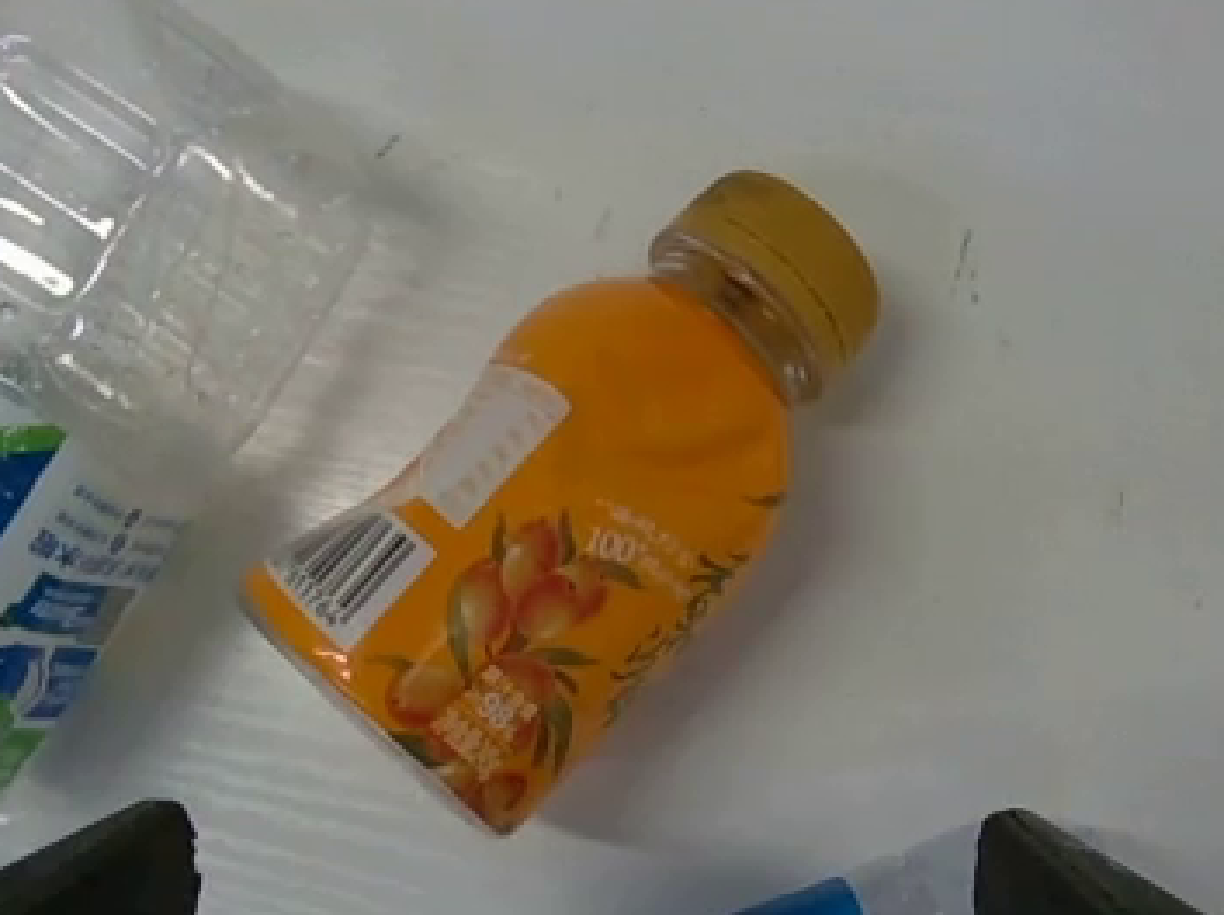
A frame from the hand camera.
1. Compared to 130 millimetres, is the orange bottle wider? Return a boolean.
false
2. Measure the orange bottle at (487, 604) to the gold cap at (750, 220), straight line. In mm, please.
82 millimetres
